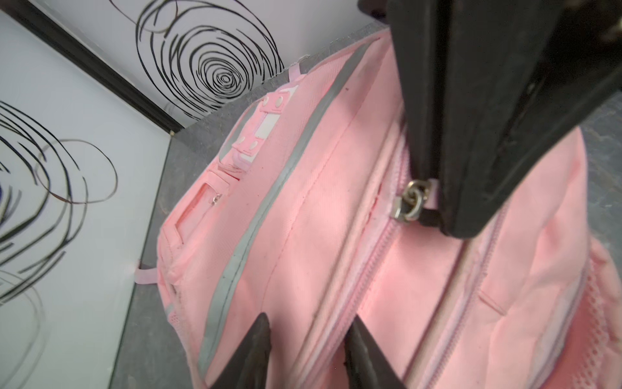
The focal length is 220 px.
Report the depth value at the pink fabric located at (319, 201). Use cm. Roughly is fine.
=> 11 centimeters
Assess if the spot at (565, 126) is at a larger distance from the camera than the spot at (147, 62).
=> No
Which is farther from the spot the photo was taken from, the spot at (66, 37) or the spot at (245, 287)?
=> The spot at (66, 37)
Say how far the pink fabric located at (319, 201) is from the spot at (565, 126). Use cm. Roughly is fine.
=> 9 centimeters
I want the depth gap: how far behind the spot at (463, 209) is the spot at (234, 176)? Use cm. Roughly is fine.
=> 22 centimeters
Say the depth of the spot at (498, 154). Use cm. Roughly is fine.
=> 7 centimeters
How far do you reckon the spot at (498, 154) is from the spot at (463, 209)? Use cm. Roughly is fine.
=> 2 centimeters
